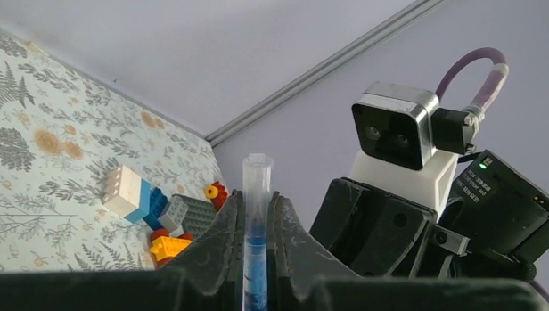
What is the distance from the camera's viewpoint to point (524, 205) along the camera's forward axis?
0.805 feet

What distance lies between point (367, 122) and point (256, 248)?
0.121 metres

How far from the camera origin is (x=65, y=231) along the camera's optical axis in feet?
1.497

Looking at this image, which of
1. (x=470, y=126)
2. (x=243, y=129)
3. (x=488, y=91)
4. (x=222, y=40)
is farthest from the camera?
(x=243, y=129)

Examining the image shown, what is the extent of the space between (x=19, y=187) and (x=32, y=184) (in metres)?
0.020

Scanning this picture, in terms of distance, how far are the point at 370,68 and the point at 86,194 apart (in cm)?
71.5

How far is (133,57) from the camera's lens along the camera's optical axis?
71.5cm

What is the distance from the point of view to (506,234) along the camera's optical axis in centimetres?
24.7

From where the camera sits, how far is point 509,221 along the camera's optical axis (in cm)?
24.7

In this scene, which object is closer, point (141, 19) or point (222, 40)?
point (141, 19)

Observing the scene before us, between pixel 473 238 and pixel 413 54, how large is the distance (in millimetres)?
761

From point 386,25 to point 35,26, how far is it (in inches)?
29.46

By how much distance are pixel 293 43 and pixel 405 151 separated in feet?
2.324

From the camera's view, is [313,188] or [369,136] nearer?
[369,136]

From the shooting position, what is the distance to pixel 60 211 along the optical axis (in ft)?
1.523

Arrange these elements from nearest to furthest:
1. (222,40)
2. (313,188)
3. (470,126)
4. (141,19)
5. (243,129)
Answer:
(470,126), (141,19), (222,40), (313,188), (243,129)

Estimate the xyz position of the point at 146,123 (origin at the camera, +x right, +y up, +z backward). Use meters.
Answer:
(-0.262, 0.066, -0.778)

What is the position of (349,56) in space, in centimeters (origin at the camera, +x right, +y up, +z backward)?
(18.9, 25.0, -97.2)

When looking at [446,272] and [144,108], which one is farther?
[144,108]

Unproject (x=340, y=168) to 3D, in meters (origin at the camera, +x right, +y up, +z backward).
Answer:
(0.158, -0.032, -0.920)

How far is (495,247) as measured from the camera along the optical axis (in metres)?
0.248

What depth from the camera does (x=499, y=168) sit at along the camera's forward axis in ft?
0.818

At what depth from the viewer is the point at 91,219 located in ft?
1.649
